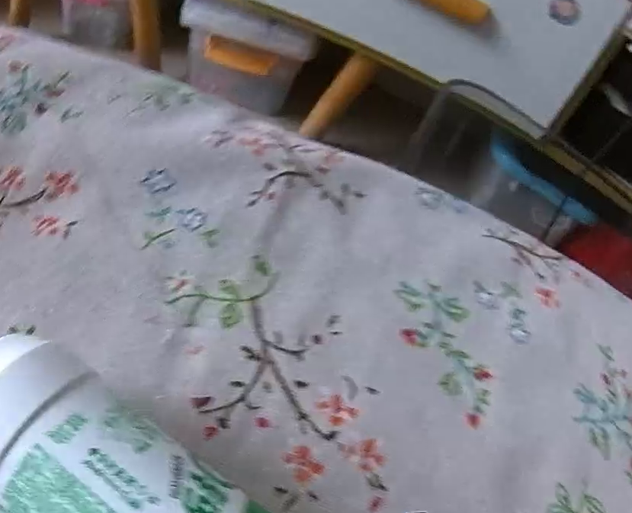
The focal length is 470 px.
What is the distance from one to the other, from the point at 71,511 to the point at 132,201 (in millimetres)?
110

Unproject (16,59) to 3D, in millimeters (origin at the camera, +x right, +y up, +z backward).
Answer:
(-122, 93, -186)

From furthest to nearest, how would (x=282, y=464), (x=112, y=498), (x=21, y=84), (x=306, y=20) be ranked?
(x=306, y=20) → (x=21, y=84) → (x=282, y=464) → (x=112, y=498)

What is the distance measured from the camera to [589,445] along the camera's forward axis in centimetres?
17.5

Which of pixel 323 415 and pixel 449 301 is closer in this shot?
pixel 323 415

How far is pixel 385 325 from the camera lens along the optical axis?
168 millimetres

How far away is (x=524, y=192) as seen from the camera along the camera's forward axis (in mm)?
600

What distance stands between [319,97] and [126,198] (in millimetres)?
536

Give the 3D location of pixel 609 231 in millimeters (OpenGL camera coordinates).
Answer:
(384, 51, -596)

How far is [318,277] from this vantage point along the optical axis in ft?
0.557

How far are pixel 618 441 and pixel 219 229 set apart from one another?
7.21 inches

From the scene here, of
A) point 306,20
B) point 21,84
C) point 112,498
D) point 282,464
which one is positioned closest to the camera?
point 112,498

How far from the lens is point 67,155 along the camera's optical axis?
0.164m

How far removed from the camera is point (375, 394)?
15.1cm

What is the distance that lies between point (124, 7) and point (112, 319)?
24.30 inches

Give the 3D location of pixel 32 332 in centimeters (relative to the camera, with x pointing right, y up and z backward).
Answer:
(-7.6, -1.9, -12.2)

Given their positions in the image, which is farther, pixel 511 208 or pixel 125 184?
pixel 511 208

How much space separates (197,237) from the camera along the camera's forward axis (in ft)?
0.531

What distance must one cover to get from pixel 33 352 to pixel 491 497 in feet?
0.453

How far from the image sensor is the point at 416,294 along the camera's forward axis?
18.2 centimetres

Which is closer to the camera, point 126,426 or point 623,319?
point 126,426

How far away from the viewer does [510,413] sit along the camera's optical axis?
0.168 metres
